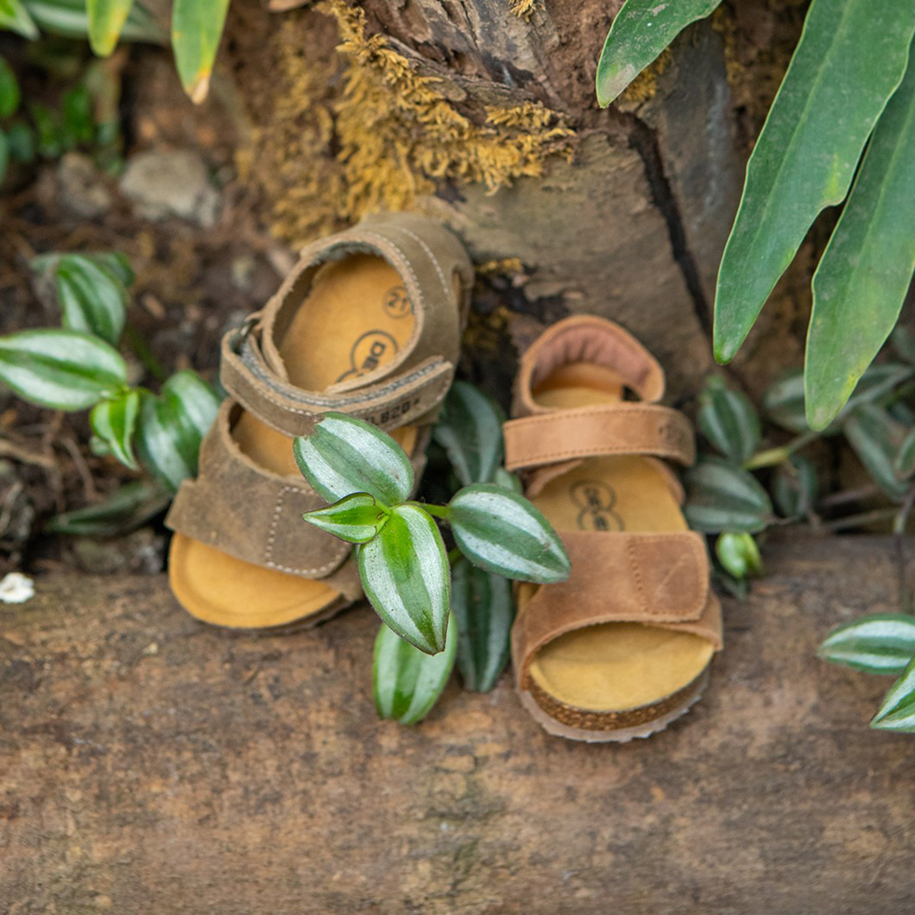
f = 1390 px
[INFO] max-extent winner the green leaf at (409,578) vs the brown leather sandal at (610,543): the brown leather sandal
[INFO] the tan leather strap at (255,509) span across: 0.030 meters
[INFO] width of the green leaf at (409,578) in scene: 0.024 meters
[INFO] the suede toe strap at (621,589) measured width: 0.029 meters
